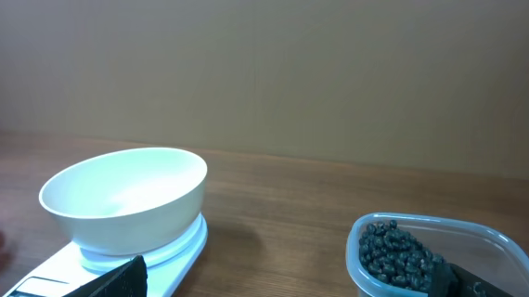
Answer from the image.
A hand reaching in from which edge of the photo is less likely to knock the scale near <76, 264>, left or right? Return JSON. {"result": "right"}
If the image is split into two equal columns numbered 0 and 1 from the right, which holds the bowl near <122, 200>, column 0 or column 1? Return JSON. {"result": "column 1"}
